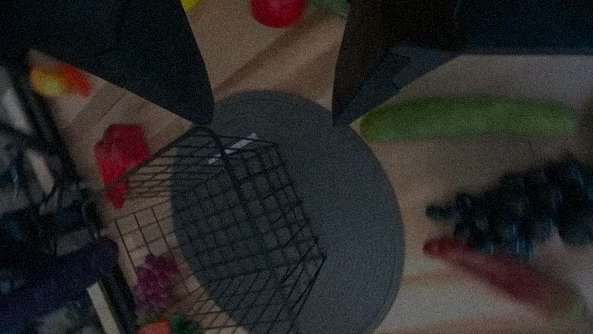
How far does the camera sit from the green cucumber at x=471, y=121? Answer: 24.3 cm.
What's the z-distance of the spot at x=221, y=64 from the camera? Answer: 39.4 cm.
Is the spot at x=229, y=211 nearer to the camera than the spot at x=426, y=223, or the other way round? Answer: The spot at x=426, y=223.
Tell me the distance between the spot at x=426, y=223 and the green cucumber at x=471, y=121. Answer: 11.7 cm.
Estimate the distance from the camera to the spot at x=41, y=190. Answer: 60.5 cm.
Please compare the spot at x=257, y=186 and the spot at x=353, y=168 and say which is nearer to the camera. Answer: The spot at x=353, y=168.
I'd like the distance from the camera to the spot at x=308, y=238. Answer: 38.1 cm.
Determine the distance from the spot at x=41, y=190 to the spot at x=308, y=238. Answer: 58.1 cm.
